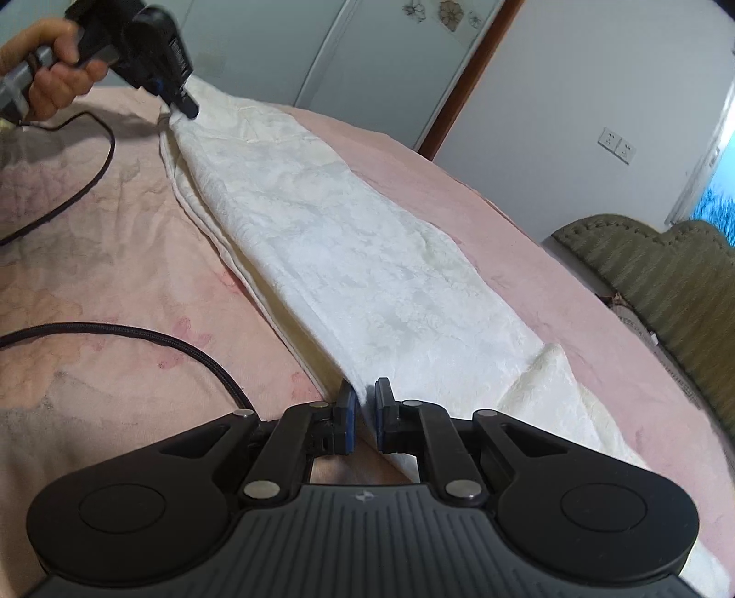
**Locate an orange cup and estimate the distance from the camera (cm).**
This photo doesn't show any orange cup.

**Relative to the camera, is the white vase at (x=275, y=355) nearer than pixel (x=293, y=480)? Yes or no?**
I can't tell, because I don't see any white vase.

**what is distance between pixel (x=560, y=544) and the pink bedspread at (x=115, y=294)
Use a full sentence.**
Pixel (x=560, y=544) and the pink bedspread at (x=115, y=294) are 20.0 cm apart.

